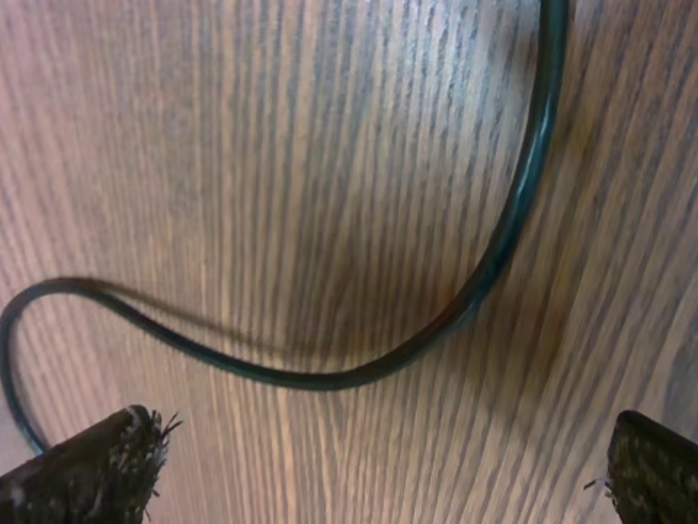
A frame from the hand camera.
Q1. How far does pixel <412, 42> sit from pixel <263, 316>? (in cm) No need to be exact. Reply in plain English.
A1. My estimate is 9 cm.

Q2. camera distance: pixel <381, 246> less than pixel <38, 159>?
A2. yes

Q3. Camera distance of pixel <412, 42>? (in cm) No need to be exact. Reply in plain English.
A3. That's 10 cm.

Q4. How much more distant from the viewpoint is pixel <263, 316> than pixel <546, 390>? (in cm) No need to be exact. Reply in plain English.
A4. Pixel <263, 316> is 3 cm farther back.

Q5. Along the viewing direction, how far away is pixel <298, 408>? (in cm) No need to be exact. Reply in plain English.
A5. It's about 16 cm away.

Q6. Is pixel <95, 82> nearer than 35 cm to the camera or not?
A6. yes

Q7. What's the 3D distance pixel <38, 159> to pixel <546, 390>? (in cm) No need to be exact. Reply in plain English.
A7. Estimated: 18 cm.

